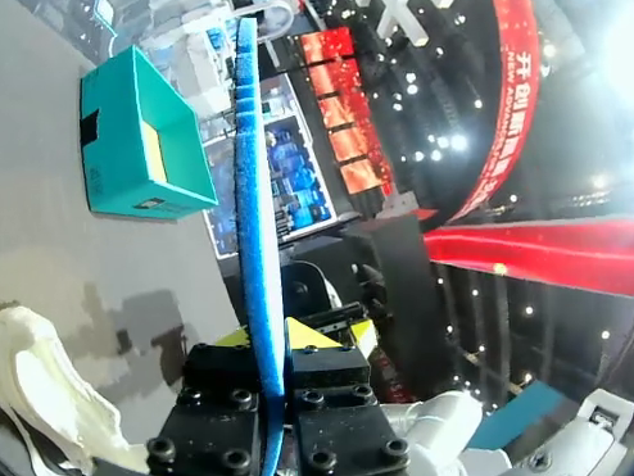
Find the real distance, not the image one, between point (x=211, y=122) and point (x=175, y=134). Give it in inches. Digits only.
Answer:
177.9
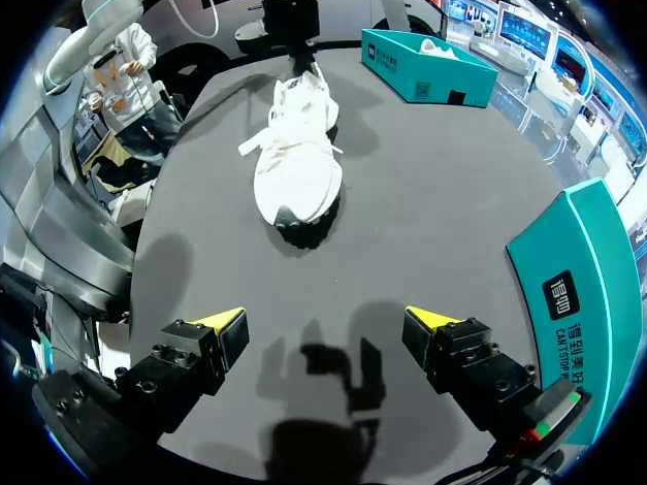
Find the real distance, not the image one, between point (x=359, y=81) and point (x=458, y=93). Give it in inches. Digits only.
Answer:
11.2
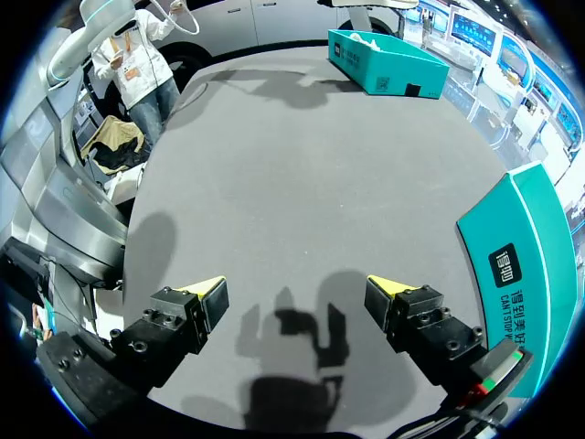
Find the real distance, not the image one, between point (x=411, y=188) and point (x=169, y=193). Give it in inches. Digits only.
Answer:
17.8
